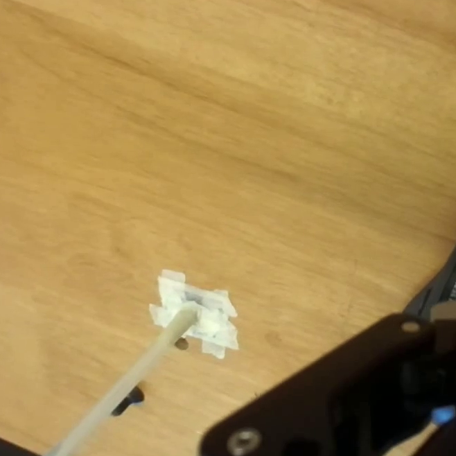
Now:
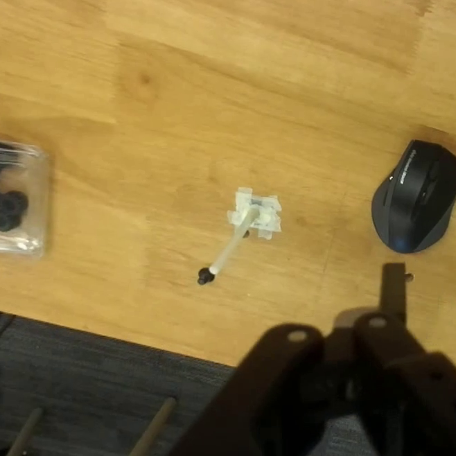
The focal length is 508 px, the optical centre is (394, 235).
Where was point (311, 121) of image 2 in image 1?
[281, 162]
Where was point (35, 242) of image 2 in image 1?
out of view
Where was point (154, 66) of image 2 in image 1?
out of view
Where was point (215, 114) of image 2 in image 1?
[105, 136]
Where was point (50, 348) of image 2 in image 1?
hidden
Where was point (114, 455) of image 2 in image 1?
hidden
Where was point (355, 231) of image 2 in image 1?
hidden
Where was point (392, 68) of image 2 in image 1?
out of view
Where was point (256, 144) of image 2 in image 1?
[182, 197]
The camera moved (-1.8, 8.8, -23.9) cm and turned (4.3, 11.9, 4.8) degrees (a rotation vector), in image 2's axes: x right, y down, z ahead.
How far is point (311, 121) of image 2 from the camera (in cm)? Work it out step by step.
Same point in image 1: (281, 162)
Lens distortion: small
With the camera's turn undone = (281, 162) rotated by (-4.3, -11.9, -4.8) degrees = (160, 212)
Disparity in x = 160 - 311 = -151 px
Pixels from centre = 160 - 394 = -234 px
Depth = (focal length * move right - pixels from centre * move ahead) / disparity = (508 * (-1.8) - (-234) * (-23.9)) / (-151) = (-914.4 - 5592.6) / (-151) = -6507 / (-151) = 43.1 cm
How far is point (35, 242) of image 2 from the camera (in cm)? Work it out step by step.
Same point in image 1: out of view, so can't triangulate
Depth: about 46.0 cm
